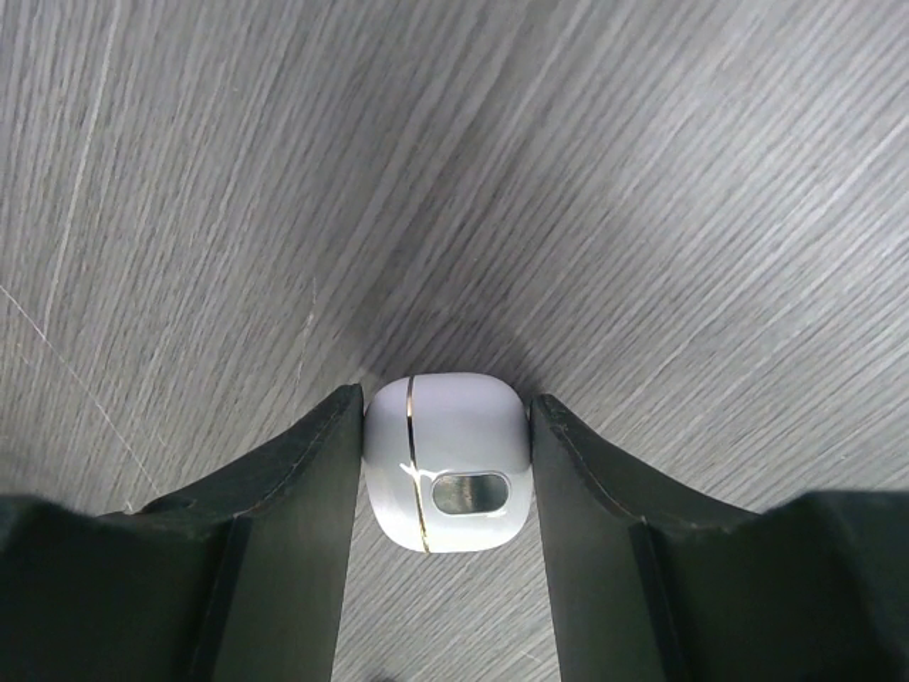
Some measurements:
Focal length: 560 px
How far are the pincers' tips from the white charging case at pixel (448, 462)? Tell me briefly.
Approximately 1.8 cm.
